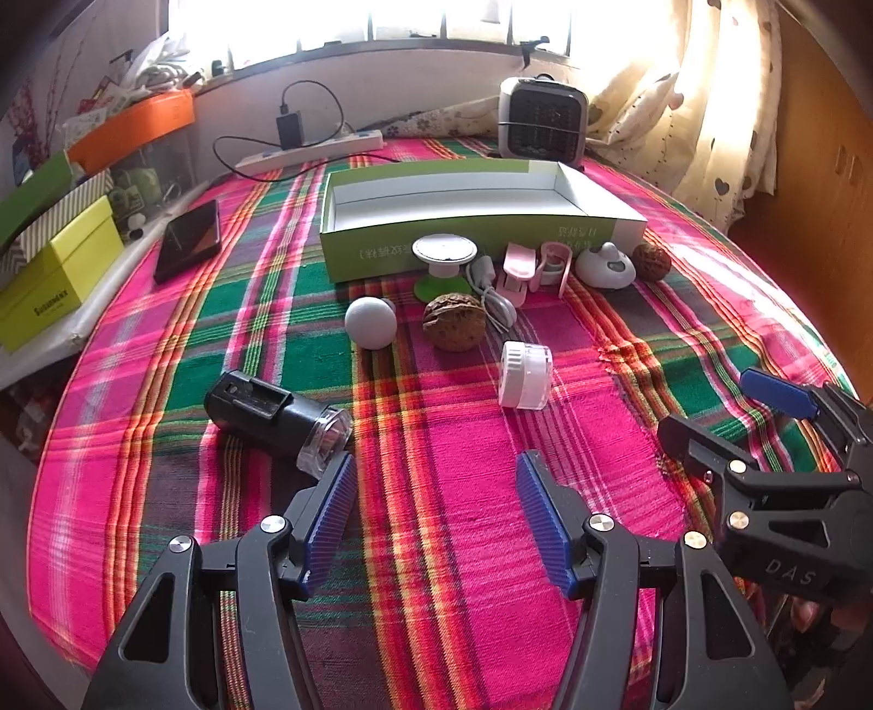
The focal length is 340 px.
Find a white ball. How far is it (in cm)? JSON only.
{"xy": [371, 323], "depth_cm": 15.1}
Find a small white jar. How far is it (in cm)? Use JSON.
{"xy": [525, 374], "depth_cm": 12.3}
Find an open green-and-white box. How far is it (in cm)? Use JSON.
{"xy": [480, 219], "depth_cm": 18.4}
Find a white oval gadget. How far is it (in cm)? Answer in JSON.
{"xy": [604, 265], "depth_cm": 19.1}
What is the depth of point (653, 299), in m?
0.20
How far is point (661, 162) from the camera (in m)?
0.57
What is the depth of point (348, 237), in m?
0.18
